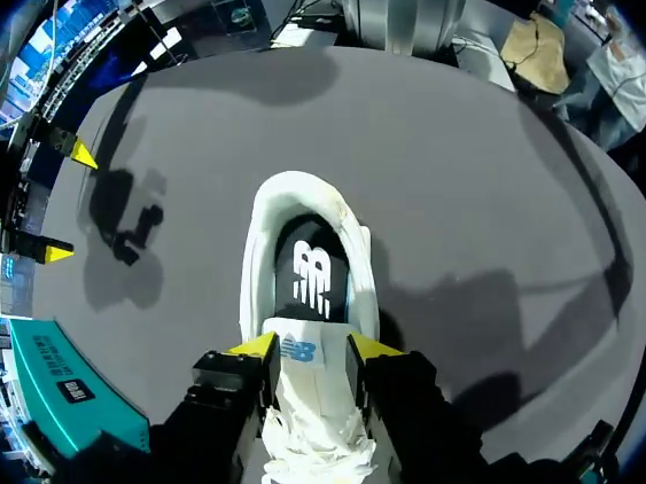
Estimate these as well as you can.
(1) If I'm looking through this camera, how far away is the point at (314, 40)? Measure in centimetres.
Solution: 59.3 cm
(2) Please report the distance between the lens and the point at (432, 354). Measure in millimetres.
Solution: 196 mm
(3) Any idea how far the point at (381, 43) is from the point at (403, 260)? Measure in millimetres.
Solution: 637 mm
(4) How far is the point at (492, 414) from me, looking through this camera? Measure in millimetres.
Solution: 168 mm
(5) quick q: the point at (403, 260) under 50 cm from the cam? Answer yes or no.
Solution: yes
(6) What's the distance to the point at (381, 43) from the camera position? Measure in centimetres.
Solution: 49.0 cm
